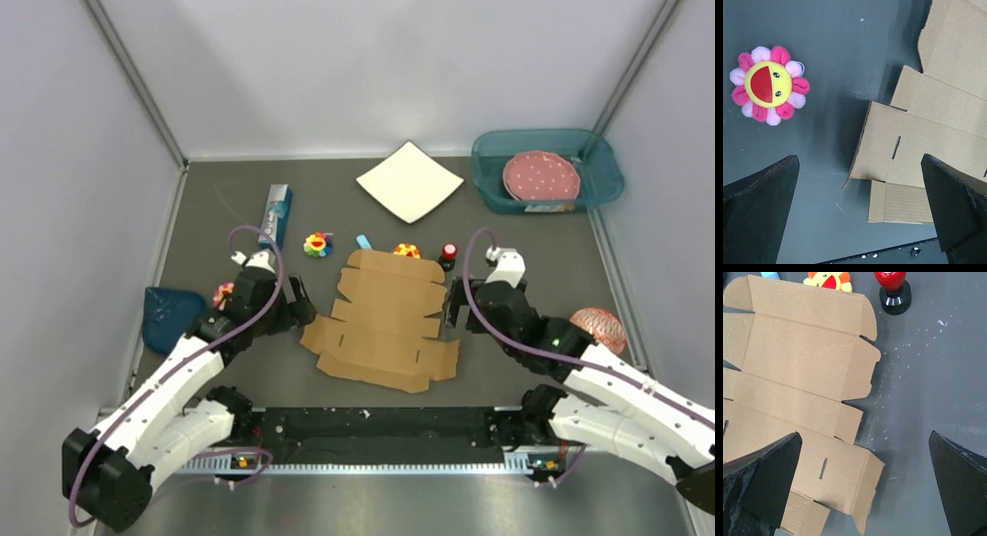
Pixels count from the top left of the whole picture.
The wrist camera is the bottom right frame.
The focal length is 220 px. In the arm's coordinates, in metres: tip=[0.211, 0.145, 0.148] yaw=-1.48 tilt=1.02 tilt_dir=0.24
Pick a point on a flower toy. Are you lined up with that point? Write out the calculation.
Flower toy: at (827, 280)
Spot straight below the gripper: (891, 436)
Gap right in the image ≈ -0.083 m
Gap up in the image ≈ 0.211 m
Image right, in the arm's axes = (cos(yaw), sin(yaw)) = (cos(-1.48), sin(-1.48)) = (0.091, -0.996)
Image up, in the arm's axes = (-sin(yaw), cos(yaw)) = (0.996, 0.091)
Move = gap right × image right + gap up × image up = -0.083 × (0.091, -0.996) + 0.211 × (0.996, 0.091) = (0.203, 0.102) m
Goal = tip + move = (0.211, 0.145) + (0.203, 0.102) = (0.414, 0.247) m
Length of the move = √(0.203² + 0.102²) = 0.227 m
Lined up (within 0.02 m)? 0.227 ≥ 0.02, so no
